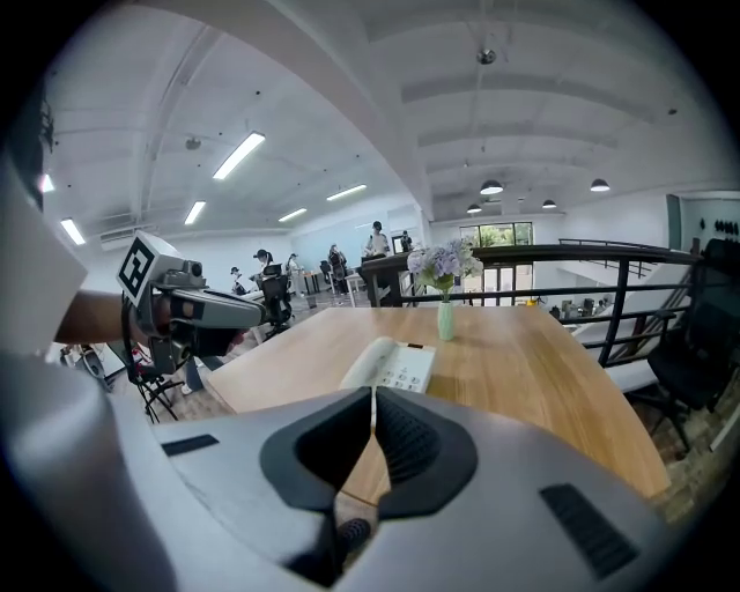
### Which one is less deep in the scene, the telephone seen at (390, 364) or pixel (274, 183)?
telephone seen at (390, 364)

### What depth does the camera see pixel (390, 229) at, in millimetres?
5250

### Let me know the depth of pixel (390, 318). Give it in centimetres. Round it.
81

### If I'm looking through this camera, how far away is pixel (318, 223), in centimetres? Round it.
568

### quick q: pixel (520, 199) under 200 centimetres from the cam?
no

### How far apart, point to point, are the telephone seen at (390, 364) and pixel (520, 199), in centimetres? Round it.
714

